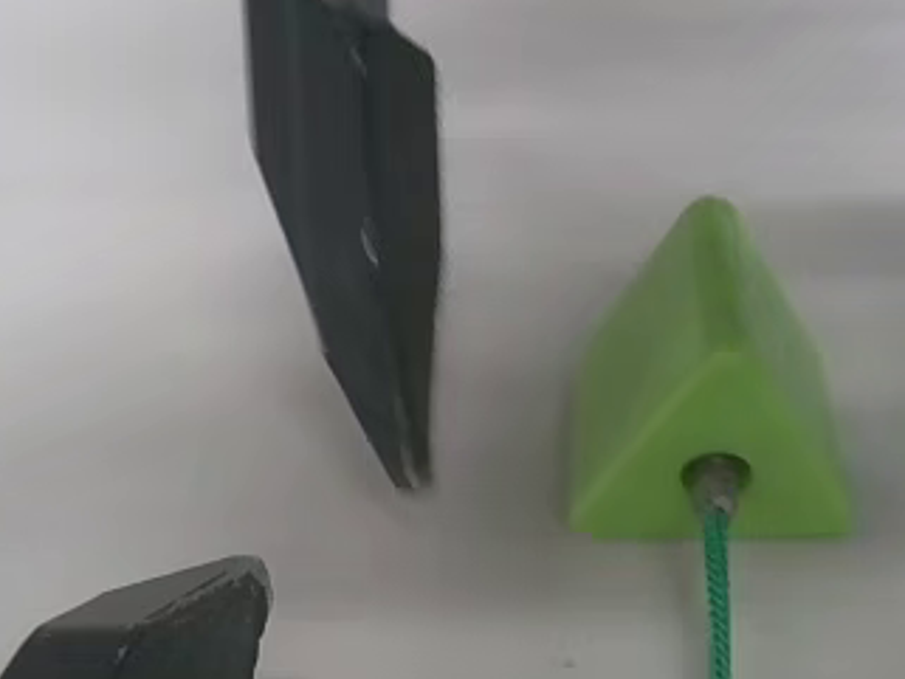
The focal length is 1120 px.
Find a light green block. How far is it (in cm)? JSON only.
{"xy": [700, 367], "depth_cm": 10.9}
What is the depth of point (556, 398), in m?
0.139
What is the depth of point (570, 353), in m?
0.143
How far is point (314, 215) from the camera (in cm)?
11.0
